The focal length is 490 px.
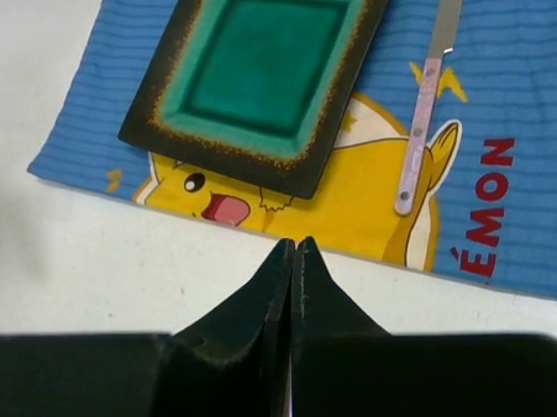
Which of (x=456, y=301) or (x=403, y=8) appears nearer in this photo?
(x=456, y=301)

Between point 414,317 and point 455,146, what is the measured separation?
0.115m

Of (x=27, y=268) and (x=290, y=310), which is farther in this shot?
(x=27, y=268)

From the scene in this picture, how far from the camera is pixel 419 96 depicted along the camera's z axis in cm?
33.2

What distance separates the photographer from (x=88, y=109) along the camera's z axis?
48.8 cm

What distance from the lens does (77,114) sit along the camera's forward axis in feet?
1.614

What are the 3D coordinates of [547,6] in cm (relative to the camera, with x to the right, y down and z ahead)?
(18.0, -13.5, 30.6)

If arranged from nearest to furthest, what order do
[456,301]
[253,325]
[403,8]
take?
1. [253,325]
2. [456,301]
3. [403,8]

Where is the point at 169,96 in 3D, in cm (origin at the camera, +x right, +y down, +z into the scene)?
(-9.4, -9.8, 43.0)

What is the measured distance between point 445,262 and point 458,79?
0.127 meters

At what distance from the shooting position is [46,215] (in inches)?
18.95

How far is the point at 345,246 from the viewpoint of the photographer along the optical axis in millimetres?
330

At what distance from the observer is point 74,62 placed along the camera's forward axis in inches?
20.72

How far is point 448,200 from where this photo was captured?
30.8 cm

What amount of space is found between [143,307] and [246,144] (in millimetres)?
154

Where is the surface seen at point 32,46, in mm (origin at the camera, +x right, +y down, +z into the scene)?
(-281, -187, 569)

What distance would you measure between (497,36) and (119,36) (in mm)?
362

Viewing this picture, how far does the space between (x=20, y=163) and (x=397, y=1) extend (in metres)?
0.407

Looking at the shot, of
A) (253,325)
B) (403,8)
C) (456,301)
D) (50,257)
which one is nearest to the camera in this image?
(253,325)

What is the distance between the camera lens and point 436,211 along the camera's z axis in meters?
0.309

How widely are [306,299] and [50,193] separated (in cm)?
45.3

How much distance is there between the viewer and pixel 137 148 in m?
0.447

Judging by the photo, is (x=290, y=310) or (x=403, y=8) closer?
(x=290, y=310)
